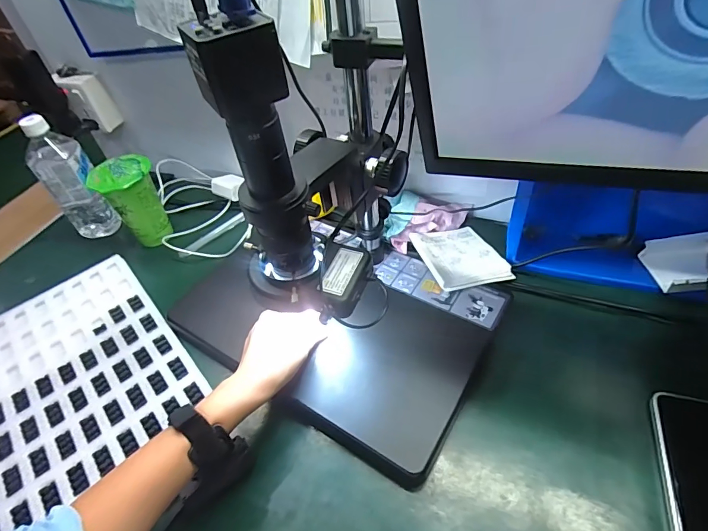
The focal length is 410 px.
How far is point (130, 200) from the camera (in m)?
0.587
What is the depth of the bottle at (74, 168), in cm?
63.0
